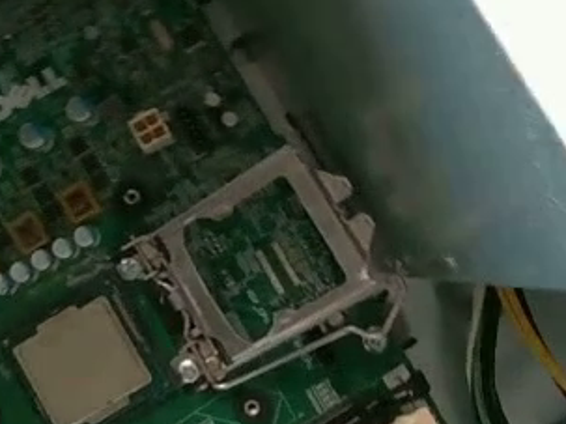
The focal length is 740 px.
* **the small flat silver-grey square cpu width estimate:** 3.3 centimeters.
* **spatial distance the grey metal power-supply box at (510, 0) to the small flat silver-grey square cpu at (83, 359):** 16.7 centimeters.
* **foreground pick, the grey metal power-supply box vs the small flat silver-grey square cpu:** The grey metal power-supply box.
